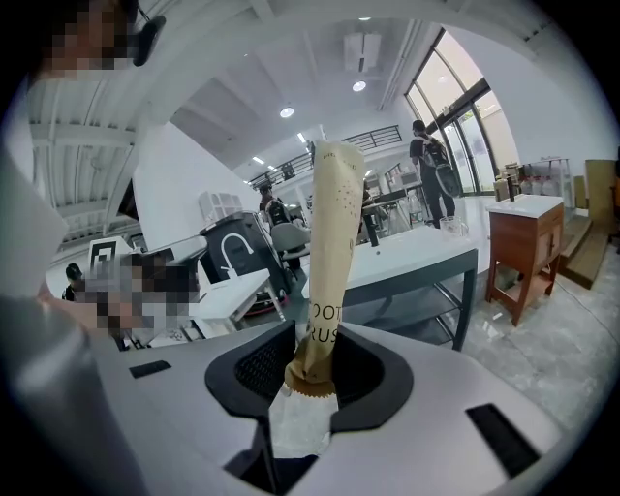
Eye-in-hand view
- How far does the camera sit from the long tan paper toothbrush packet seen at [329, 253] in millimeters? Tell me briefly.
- About 75 mm.
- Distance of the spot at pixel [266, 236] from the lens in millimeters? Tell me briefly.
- Around 1600 mm.
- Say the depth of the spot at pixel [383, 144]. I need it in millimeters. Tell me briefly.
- Depth: 4821 mm.
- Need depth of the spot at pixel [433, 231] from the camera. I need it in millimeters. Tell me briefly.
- It's roughly 624 mm from the lens.
